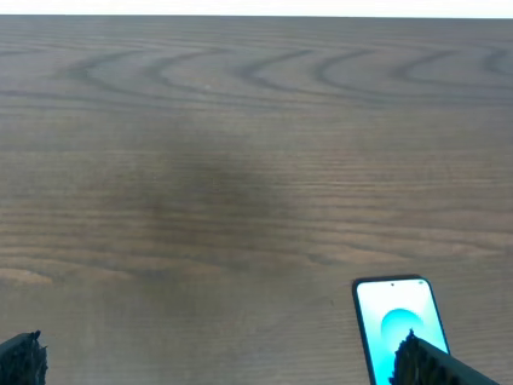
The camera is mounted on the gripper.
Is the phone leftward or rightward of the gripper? right
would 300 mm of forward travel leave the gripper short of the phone nope
